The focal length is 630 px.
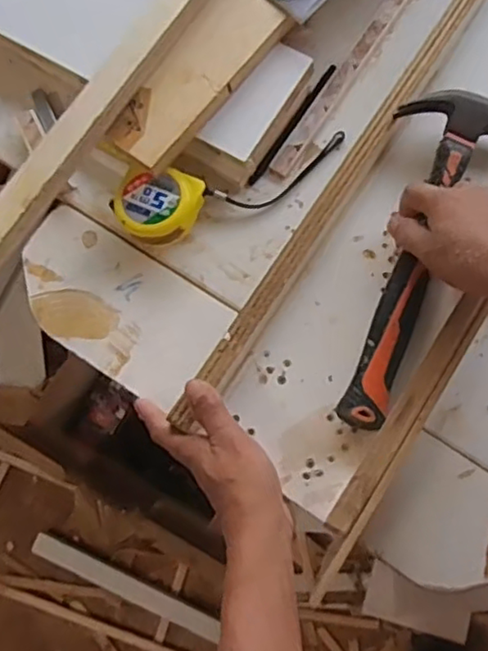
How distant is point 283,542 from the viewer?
1.415ft

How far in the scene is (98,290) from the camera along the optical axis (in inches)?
21.98

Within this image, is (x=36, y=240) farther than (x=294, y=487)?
Yes

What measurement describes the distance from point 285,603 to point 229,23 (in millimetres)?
445

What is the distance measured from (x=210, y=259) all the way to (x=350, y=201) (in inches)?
5.05

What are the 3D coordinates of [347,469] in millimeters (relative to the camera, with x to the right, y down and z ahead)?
(81, 108, 471)

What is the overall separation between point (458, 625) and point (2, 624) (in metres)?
0.87

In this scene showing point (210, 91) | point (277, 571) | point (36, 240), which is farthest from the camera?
point (36, 240)

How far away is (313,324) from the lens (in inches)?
19.69

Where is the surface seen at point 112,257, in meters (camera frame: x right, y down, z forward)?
(-0.108, -0.059, 0.565)

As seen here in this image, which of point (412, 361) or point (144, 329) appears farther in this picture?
point (144, 329)

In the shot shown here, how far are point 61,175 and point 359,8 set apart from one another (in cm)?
31.1

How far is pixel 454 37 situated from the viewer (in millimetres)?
510

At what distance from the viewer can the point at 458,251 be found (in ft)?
1.30

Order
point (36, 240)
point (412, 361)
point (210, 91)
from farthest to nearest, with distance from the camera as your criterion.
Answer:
point (36, 240)
point (210, 91)
point (412, 361)

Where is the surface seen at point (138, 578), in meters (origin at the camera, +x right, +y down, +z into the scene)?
(-0.190, 0.488, 1.273)

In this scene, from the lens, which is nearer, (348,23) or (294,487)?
(294,487)

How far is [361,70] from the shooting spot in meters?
0.56

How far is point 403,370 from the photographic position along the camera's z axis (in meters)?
0.46

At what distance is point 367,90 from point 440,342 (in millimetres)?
246

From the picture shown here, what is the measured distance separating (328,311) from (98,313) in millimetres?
195

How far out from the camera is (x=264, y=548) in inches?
16.44

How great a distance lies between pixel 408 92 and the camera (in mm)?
500
